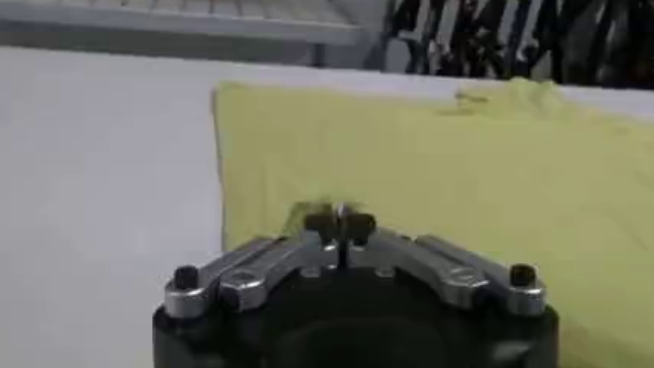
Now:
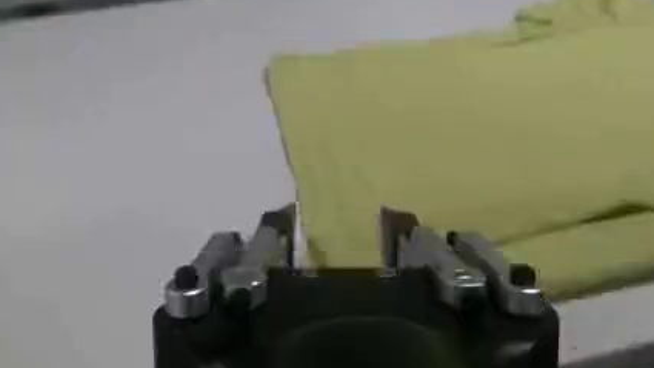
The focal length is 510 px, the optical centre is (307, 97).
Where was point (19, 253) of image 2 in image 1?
out of view
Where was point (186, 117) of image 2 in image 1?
[5, 250]
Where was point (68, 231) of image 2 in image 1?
out of view
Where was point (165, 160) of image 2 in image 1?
out of view
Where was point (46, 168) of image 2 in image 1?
out of view
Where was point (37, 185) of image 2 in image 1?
out of view
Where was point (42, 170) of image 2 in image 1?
out of view
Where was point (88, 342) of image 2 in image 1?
out of view
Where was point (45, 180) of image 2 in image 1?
out of view
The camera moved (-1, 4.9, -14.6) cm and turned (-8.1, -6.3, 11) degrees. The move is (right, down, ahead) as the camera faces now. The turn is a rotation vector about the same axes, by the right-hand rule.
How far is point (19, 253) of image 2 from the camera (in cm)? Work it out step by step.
In image 1: out of view, so can't triangulate
Estimated depth ≈ 31.0 cm
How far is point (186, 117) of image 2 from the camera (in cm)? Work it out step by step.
In image 1: (5, 250)
Lens distortion: small
Corrected for the turn = (5, 250) rotated by (8.1, 6.3, -11) degrees = (110, 213)
Shift in y = 213 − 117 = 96 px
Pixels from centre = 213 − 97 = 116 px
Depth = (focal length × move down − pixels from centre × move ahead) / shift = (510 × 4.9 − 116 × (-14.6)) / 96 = (2499 − (-1693.6)) / 96 = 4192.6 / 96 = 43.7 cm
